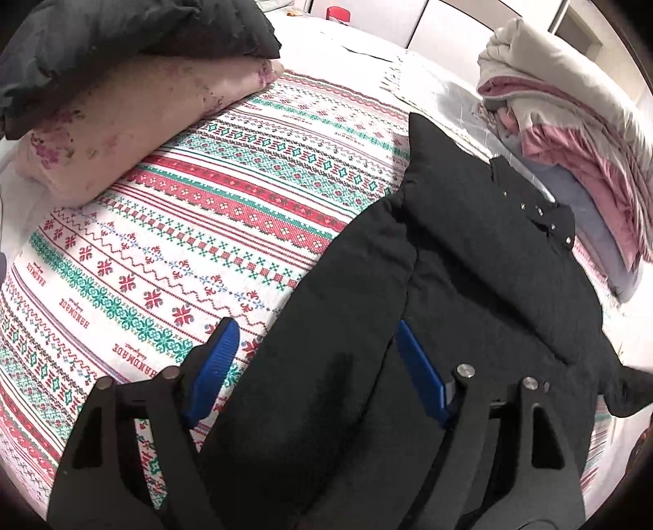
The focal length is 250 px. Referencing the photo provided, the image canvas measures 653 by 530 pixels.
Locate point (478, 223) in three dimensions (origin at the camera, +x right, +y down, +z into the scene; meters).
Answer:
(0.153, -0.036, 0.200)

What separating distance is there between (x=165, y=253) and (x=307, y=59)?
55.4 centimetres

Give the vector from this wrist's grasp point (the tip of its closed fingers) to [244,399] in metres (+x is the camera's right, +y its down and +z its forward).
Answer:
(-0.042, 0.046, -0.005)

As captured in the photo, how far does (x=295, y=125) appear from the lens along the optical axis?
0.284 metres

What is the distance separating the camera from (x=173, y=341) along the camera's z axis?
141 millimetres

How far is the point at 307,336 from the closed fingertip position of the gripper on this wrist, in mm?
27

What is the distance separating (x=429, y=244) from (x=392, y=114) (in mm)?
304

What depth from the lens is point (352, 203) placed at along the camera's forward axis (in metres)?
0.241

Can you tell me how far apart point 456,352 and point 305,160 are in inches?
9.18

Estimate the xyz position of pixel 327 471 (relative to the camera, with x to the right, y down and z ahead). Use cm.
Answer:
(0.6, 12.8, 11.2)

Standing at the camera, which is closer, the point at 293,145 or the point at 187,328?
the point at 187,328

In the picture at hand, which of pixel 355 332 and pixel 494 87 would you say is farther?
pixel 494 87

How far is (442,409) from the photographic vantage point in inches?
2.49

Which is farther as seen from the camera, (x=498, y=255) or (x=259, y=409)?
(x=498, y=255)

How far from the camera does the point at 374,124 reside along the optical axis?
1.113 feet

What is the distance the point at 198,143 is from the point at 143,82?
0.352ft

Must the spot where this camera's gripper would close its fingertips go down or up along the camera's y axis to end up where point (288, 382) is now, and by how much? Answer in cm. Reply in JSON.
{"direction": "down", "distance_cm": 3.8}

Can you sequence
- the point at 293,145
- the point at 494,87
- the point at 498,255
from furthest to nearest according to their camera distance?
the point at 494,87
the point at 293,145
the point at 498,255

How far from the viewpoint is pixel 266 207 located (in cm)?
21.2

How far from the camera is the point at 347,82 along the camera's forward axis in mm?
410

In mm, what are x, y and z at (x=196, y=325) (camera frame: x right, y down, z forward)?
(-81, 43, 151)

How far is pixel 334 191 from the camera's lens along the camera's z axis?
0.243 metres

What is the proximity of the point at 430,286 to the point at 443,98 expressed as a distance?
0.663 m

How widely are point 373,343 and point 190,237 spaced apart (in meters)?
0.158

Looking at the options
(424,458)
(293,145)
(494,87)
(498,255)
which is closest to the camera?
(424,458)

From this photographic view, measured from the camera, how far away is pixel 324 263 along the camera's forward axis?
180 mm

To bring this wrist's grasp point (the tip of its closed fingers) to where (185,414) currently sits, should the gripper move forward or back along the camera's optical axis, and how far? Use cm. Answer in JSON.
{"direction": "back", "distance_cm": 7.3}
